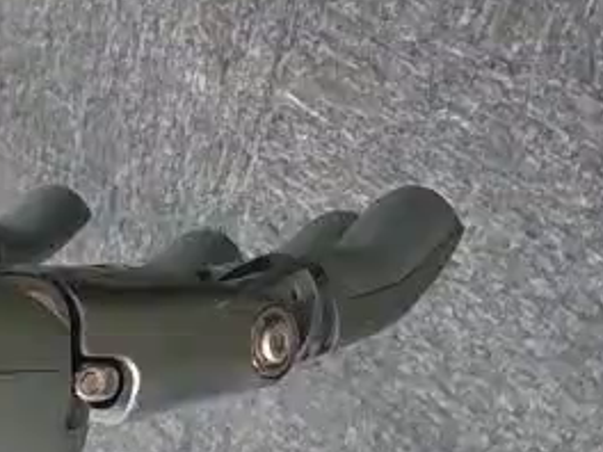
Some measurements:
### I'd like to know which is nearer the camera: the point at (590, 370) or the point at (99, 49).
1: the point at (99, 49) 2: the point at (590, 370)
2

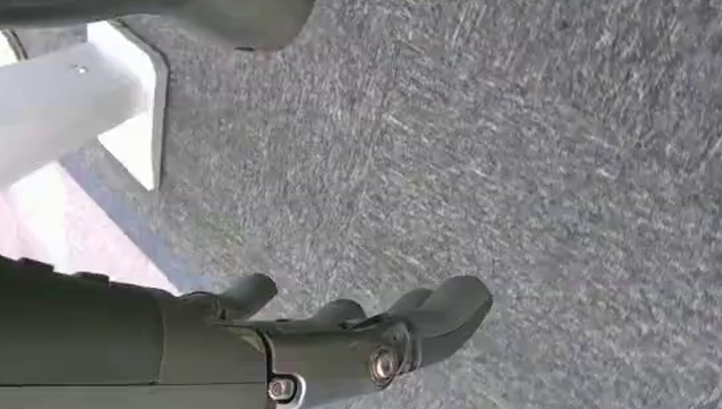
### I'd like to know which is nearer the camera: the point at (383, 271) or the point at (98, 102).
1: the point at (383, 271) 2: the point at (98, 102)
1

